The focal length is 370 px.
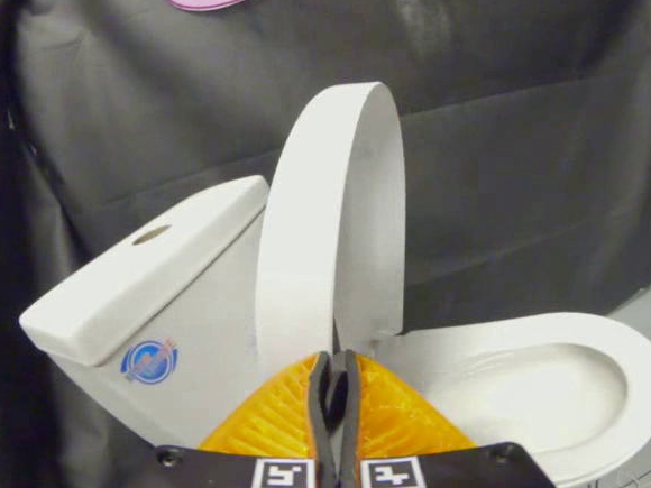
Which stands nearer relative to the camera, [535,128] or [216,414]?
[216,414]

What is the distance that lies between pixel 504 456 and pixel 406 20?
2.211 feet

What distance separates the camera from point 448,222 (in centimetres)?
68.9

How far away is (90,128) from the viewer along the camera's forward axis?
0.541m

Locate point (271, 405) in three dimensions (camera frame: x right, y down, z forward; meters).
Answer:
(-0.017, 0.058, 0.104)

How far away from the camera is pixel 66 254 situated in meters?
0.525

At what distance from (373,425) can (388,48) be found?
2.081ft

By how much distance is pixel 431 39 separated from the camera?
52.9 cm

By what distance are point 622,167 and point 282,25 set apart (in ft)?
2.709

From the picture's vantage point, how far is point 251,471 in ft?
0.215

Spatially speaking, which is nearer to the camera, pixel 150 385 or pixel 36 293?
pixel 150 385

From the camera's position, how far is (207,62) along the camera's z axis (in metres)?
0.534

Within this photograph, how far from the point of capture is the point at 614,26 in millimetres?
488

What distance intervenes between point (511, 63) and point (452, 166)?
266 millimetres

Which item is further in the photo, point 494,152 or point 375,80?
point 494,152

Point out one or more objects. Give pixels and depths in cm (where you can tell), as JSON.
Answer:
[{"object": "tank", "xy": [144, 274], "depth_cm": 26.3}, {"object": "seat ring", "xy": [632, 359]}]

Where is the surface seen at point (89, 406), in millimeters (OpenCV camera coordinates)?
(-362, 293, 422)

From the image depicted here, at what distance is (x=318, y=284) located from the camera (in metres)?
0.131
